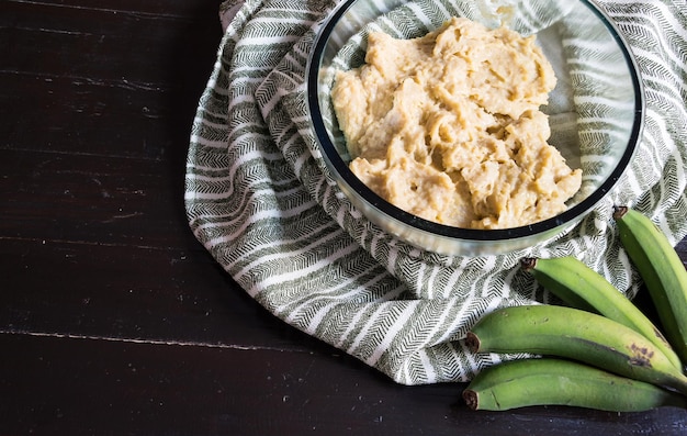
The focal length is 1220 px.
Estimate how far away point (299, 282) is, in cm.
82.2
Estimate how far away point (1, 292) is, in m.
0.819
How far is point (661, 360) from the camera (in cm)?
76.5
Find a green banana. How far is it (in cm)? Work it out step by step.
Pixel: (595, 297)
Edge pixels: (525, 258), (682, 364)
Size in the image = √((682 − 525)² + (364 − 258)²) = 189 px
True size ≈ 12.2 cm
Distance from the camera = focal length × true size ÷ size in the image = 1220 × 12.2 ÷ 189 = 78.8 cm
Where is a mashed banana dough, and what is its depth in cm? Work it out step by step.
Pixel: (455, 127)
Edge pixels: (339, 73), (574, 191)
Size in the image = √((574 − 339)² + (191 − 73)²) = 263 px
True size ≈ 17.2 cm
Distance from the camera = focal length × true size ÷ size in the image = 1220 × 17.2 ÷ 263 = 79.8 cm
